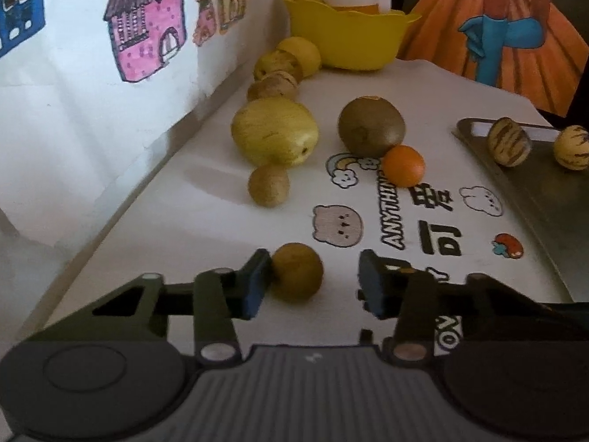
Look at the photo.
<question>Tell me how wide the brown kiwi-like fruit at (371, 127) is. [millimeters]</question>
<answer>52mm</answer>
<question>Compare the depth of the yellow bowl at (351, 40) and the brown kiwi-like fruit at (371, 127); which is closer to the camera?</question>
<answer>The brown kiwi-like fruit</answer>
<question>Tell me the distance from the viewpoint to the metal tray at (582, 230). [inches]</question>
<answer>8.9in</answer>
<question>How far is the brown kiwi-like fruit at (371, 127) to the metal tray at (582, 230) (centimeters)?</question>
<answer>22.4cm</answer>
